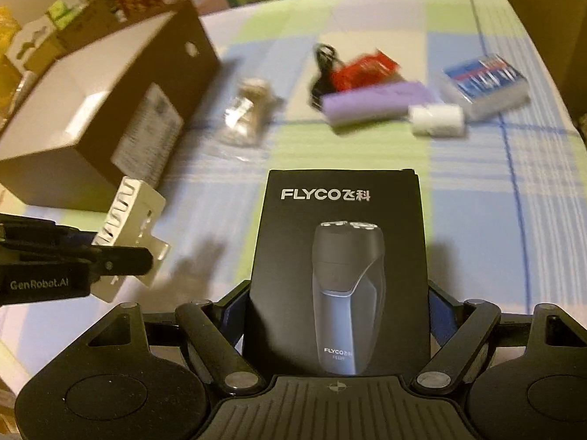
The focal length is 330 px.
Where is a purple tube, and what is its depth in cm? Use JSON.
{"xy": [390, 100], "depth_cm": 30.1}
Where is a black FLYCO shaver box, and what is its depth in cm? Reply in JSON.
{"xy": [339, 288], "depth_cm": 12.2}
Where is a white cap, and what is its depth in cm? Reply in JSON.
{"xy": [436, 120], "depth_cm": 27.9}
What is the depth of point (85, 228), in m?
0.308
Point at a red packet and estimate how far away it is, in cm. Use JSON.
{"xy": [365, 70], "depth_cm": 32.0}
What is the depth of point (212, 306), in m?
0.103
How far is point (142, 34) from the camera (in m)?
0.362
